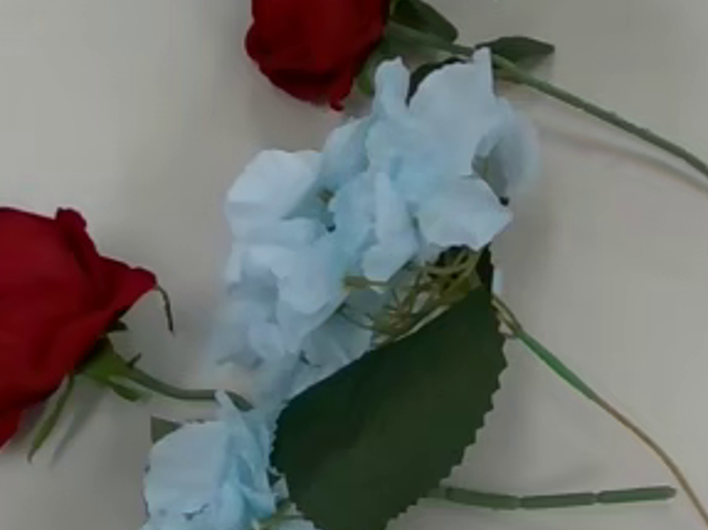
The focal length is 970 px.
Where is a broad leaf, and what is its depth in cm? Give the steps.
Position in the image: (373, 440)
Edges: (294, 498), (501, 338)
Size in pixels = √((501 − 294)² + (498 − 338)²) = 262 px
True size ≈ 8.4 cm
Depth = focal length × true size / size in pixels = 970 × 8.4 / 262 = 31.1 cm
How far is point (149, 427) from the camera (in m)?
0.374
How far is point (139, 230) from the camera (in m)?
0.413
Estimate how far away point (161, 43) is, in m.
0.464
